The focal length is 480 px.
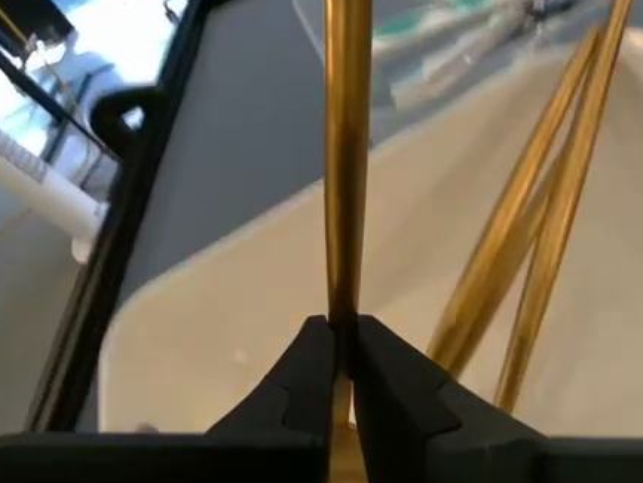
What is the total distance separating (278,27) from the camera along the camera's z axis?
15.88 inches

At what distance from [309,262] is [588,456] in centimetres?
14.4

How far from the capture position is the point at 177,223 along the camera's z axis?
321 millimetres

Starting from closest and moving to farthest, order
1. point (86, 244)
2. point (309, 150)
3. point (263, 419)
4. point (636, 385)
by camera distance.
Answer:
point (263, 419) → point (636, 385) → point (309, 150) → point (86, 244)

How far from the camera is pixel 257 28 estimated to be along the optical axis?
419 millimetres

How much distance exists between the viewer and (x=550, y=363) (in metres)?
0.179

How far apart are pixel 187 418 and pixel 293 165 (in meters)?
0.172

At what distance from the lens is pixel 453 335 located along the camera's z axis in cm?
14.2

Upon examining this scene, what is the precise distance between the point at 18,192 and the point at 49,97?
3.378 ft

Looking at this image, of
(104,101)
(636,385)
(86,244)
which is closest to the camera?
(636,385)

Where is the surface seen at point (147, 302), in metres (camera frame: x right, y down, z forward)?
(-0.061, 0.022, 0.166)

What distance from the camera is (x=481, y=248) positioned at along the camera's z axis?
0.144 meters

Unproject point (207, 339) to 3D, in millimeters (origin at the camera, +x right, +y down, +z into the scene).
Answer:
(-44, 38, 182)

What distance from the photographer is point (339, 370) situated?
0.094 meters

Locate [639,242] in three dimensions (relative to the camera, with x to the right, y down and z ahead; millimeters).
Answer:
(121, 1, 190)

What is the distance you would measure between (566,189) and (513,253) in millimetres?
22

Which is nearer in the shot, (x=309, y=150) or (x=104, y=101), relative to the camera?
(x=309, y=150)

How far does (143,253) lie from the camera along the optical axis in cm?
31.9

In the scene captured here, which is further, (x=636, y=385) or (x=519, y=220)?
(x=636, y=385)

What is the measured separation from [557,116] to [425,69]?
1.81 inches

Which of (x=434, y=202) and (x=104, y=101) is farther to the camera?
(x=104, y=101)

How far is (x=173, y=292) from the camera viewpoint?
16.8 cm

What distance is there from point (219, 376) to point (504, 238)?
122 millimetres
